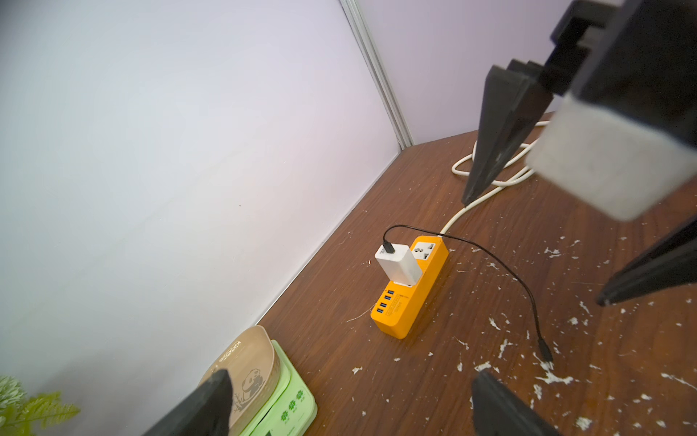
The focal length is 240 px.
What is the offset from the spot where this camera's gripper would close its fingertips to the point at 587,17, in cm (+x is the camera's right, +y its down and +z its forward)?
(10.3, -13.9, 1.1)

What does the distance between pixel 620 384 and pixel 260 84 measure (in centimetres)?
68.9

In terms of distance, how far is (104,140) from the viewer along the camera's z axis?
401 millimetres

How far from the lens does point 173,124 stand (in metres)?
0.455

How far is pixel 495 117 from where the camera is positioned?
5.58 inches

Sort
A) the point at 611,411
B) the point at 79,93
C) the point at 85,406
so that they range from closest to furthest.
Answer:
the point at 611,411 < the point at 79,93 < the point at 85,406

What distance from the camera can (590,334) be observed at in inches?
9.24

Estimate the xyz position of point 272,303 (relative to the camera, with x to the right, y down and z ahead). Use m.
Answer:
(-0.189, 0.156, 0.607)

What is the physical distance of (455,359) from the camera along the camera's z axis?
283mm

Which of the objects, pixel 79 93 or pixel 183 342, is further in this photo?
pixel 183 342

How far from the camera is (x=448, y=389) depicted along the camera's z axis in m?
0.266

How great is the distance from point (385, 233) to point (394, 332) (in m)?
0.237

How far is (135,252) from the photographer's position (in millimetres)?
442

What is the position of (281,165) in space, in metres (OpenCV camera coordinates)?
(-0.162, -0.159, 0.587)

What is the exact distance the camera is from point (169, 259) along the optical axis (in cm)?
47.5

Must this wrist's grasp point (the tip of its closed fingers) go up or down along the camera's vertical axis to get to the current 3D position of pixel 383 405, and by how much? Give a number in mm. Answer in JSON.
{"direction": "down", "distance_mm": 136}

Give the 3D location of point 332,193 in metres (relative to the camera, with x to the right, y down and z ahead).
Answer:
(-0.045, -0.113, 0.683)

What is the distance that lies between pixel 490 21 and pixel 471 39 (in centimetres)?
4.5

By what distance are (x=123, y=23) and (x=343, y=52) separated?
0.455 metres

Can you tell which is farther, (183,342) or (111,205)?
(183,342)

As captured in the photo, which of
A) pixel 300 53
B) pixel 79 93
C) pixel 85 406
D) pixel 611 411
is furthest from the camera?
pixel 300 53

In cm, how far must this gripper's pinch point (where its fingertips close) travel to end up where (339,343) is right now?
31.3

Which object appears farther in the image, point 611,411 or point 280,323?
point 280,323

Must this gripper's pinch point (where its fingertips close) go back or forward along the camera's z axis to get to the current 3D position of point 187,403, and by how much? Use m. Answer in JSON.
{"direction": "back", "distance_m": 0.019}

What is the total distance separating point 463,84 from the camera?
60.1 centimetres

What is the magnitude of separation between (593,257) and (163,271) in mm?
668

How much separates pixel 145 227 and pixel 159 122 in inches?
7.11
